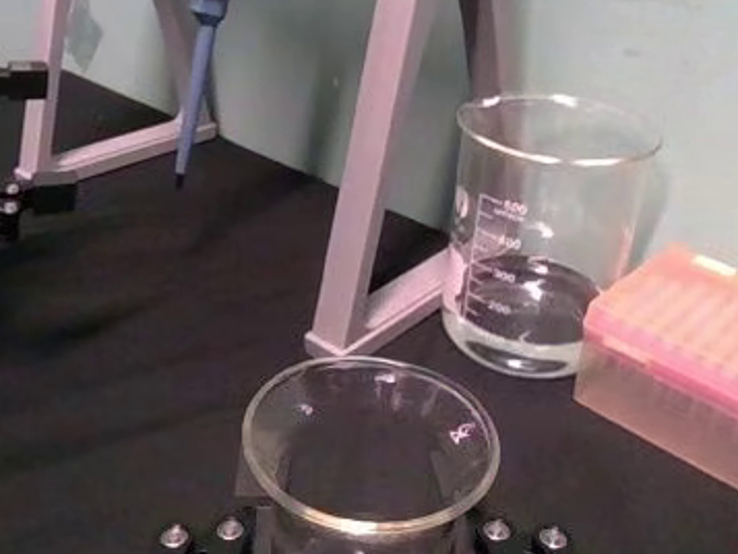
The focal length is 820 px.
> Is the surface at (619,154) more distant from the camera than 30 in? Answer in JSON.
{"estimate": false}
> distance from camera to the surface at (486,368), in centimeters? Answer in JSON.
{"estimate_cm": 41.1}
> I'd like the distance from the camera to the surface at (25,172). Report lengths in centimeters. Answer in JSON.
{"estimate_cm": 54.2}
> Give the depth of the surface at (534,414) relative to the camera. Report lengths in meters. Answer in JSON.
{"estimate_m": 0.384}
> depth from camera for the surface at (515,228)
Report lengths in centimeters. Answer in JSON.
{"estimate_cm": 36.9}
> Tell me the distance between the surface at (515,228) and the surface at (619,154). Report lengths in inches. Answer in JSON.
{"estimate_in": 2.7}
